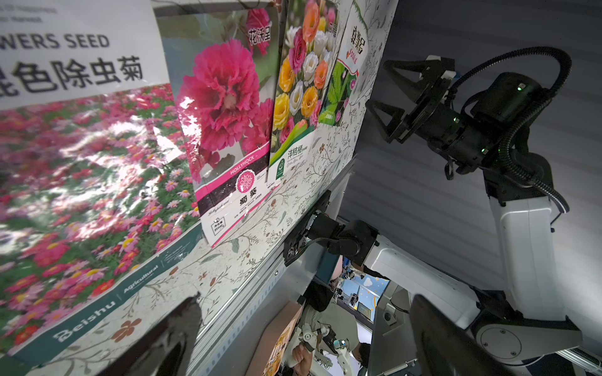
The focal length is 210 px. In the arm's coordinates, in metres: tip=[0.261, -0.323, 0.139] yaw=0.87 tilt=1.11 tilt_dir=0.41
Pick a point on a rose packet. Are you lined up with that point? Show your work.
Rose packet: pixel (220, 49)
Going straight down, the gripper lands at: (138, 201)
Offset right in the picture ≈ 0.089 m
Offset up in the picture ≈ 0.054 m
Picture right, in the arm's axes = (cos(yaw), sin(yaw)) = (cos(0.87), sin(0.87)) = (0.645, 0.764)
Picture up, in the arm's axes = (-sin(yaw), cos(yaw)) = (-0.764, 0.645)
Move = offset right × picture right + offset up × picture up = 0.089 × (0.645, 0.764) + 0.054 × (-0.764, 0.645) = (0.016, 0.103) m
Target = tip + move = (0.261, -0.323) + (0.016, 0.103) = (0.277, -0.220) m
Distance to move = √(0.016² + 0.103²) = 0.104 m
Lined up (within 0.02 m)? 0.104 ≥ 0.02, so no
